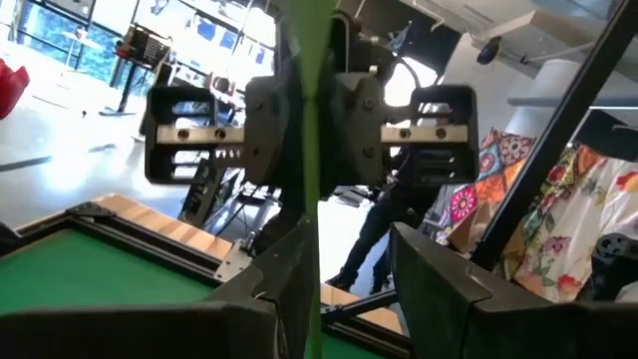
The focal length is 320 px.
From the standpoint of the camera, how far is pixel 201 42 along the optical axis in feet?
13.256

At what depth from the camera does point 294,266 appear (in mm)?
72

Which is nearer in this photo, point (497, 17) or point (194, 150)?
point (194, 150)

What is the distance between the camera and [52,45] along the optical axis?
12.956 ft

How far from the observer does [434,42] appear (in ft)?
16.086

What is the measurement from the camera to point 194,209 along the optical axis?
244.4 cm

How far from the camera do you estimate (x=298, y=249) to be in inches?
3.22

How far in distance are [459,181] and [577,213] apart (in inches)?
104.02

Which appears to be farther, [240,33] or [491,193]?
[240,33]

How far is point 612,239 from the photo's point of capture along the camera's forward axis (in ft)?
2.004

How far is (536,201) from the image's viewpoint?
255.4 cm

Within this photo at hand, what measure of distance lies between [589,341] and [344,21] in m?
0.187

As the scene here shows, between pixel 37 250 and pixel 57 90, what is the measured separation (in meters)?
4.430

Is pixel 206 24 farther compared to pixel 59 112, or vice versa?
pixel 206 24

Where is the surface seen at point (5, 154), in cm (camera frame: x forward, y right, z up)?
(225.2, -223.0, 20.3)

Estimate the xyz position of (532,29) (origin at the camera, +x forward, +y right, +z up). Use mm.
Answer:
(3917, 2581, 1881)

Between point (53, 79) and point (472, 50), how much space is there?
18.746 ft
